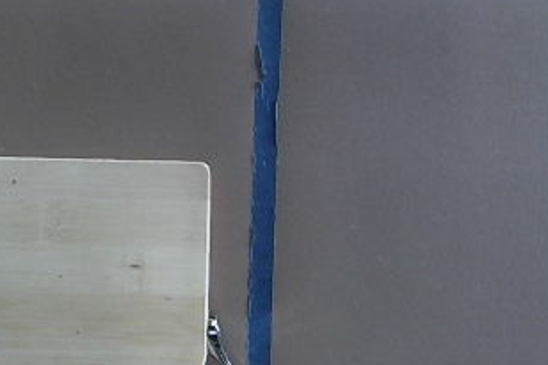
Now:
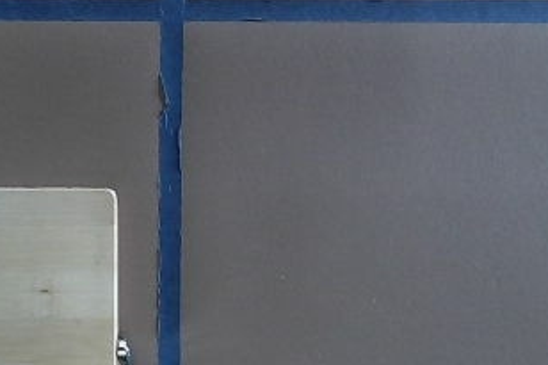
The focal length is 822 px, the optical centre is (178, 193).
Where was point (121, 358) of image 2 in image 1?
[212, 338]
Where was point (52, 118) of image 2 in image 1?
[144, 88]
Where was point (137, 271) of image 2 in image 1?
[229, 248]
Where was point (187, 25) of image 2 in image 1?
out of view
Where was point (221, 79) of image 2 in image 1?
[322, 49]
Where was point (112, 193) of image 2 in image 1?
[206, 166]
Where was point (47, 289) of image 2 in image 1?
[137, 264]
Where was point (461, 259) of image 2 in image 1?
out of view
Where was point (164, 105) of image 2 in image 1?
[261, 77]
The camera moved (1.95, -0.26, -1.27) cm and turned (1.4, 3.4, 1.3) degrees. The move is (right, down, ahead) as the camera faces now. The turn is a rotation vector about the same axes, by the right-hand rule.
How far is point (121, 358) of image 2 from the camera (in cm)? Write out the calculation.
In image 1: (212, 338)
Lens distortion: small
Corrected for the turn = (212, 338) rotated by (-1.4, -3.4, -1.3) degrees = (167, 358)
Shift in x = 167 - 121 = 46 px
Pixels from centre = 167 - 178 = -11 px
Depth = (focal length * move right - pixels from centre * move ahead) / shift = (822 * 1.95 - (-11) * (-1.27)) / 46 = (1602.9 - 13.97) / 46 = 1588.93 / 46 = 34.5 cm
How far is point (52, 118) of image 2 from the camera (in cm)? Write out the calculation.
In image 1: (144, 88)
Lens distortion: small
Corrected for the turn = (144, 88) rotated by (-1.4, -3.4, -1.3) degrees = (93, 109)
Shift in x = 93 - 52 = 41 px
Pixels from centre = 93 - 178 = -85 px
Depth = (focal length * move right - pixels from centre * move ahead) / shift = (822 * 1.95 - (-85) * (-1.27)) / 41 = (1602.9 - 107.95) / 41 = 1494.95 / 41 = 36.5 cm
